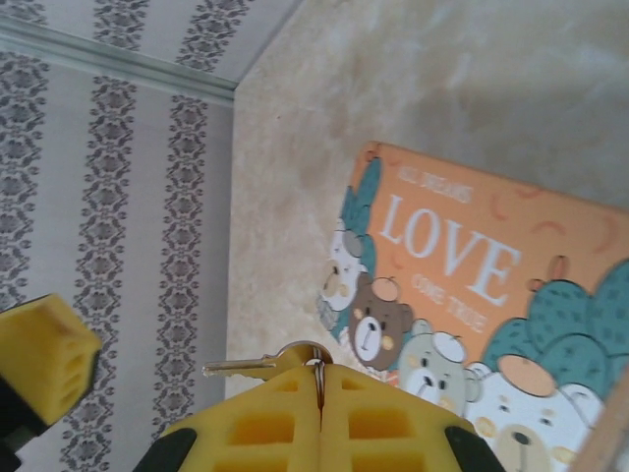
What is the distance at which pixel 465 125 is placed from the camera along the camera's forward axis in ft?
0.874

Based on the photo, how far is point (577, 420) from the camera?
12.9cm

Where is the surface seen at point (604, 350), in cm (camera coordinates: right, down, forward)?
(9.4, 3.6, 12.4)

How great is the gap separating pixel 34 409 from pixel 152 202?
583 millimetres

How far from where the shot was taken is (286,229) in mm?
499

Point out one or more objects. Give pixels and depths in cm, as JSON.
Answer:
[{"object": "box", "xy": [472, 285], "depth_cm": 16.8}, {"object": "key", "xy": [241, 370], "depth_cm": 10.1}]

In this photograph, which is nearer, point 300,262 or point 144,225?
point 300,262

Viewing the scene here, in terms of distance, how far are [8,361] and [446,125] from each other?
0.290 metres

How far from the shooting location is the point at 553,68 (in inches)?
8.49

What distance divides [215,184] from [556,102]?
65.3cm

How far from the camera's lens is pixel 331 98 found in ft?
1.394

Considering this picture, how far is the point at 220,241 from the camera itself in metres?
0.766

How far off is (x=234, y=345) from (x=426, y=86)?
19.62 inches

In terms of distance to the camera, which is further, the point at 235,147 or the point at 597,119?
the point at 235,147

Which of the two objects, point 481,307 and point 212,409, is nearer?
point 212,409

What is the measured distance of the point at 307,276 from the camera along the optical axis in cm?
44.4

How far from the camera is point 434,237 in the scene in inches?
7.44

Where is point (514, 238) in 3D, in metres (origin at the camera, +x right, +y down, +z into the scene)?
(0.079, -0.001, 0.153)
